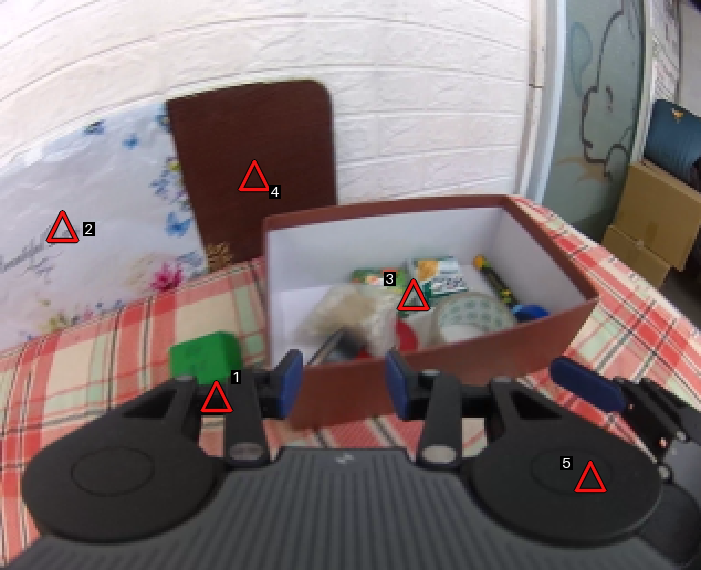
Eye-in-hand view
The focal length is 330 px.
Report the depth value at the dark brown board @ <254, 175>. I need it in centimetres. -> 38.9
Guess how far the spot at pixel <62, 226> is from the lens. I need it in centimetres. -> 29.0
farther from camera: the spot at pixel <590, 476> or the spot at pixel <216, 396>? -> spot at pixel <216, 396>
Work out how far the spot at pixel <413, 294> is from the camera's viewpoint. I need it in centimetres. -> 32.2
